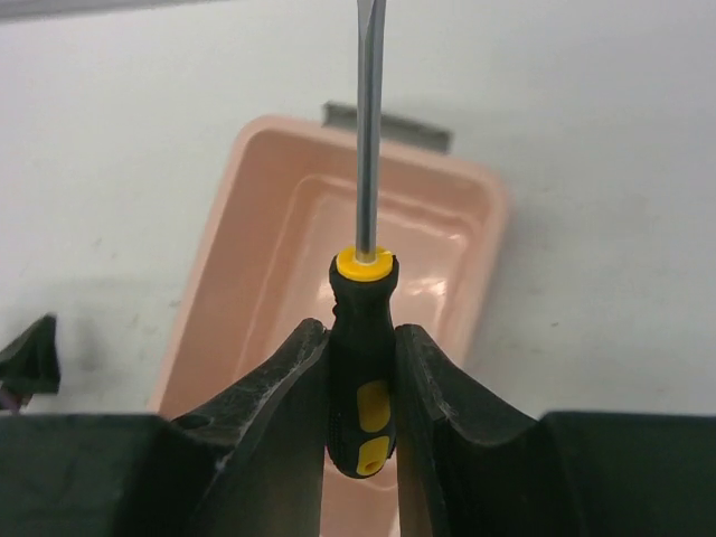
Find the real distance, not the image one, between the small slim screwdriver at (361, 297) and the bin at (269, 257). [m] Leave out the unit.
0.348

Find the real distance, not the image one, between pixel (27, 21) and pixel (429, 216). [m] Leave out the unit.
0.563

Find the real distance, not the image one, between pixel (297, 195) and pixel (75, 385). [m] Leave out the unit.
0.339

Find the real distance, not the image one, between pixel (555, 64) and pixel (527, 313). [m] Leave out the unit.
0.244

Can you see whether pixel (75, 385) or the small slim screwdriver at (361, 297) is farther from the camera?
pixel (75, 385)

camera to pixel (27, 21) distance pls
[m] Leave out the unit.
0.608

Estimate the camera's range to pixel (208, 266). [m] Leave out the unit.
0.374

